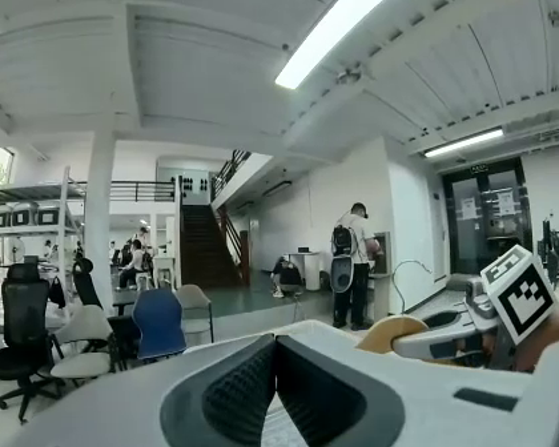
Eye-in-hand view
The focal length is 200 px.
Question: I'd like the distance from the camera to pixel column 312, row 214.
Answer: About 160.6 in

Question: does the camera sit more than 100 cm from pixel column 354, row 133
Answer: Yes

